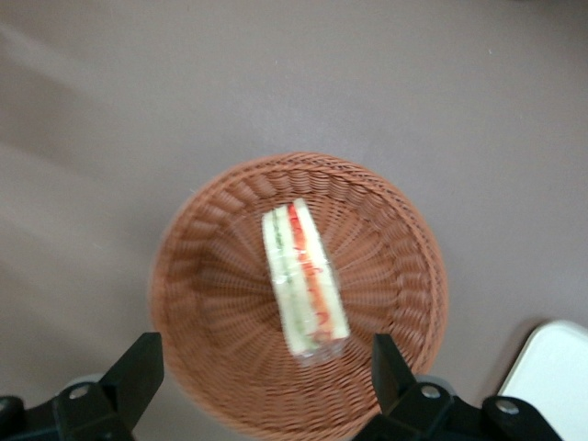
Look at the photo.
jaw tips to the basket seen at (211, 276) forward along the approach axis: 224 mm
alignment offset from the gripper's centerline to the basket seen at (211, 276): 80 mm left; 41 mm down
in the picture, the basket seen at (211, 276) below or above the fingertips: above
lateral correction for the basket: left
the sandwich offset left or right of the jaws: 19 mm right
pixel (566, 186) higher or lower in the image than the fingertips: higher
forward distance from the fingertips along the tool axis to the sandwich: 142 mm
